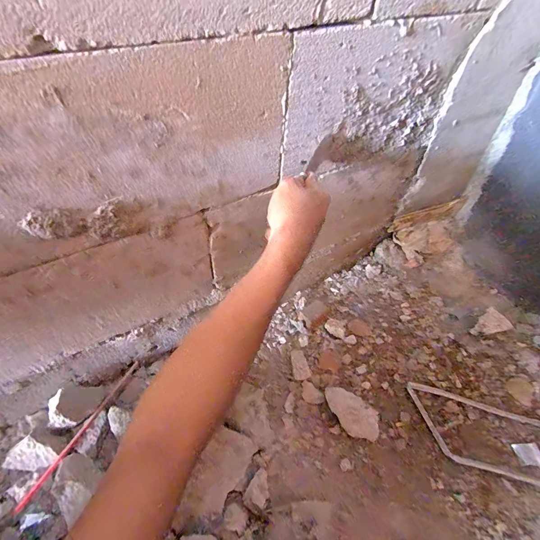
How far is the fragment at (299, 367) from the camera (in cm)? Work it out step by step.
Edges: (293, 350), (305, 380)
Real size ~ 6.9 cm
Size in the image = sqrt((305 - 293)**2 + (380 - 350)**2) = 32 px
Focal length ~ 310 px
Distance from the camera = focal length * real size / size in the image = 310 * 6.9 / 32 = 66.8 cm
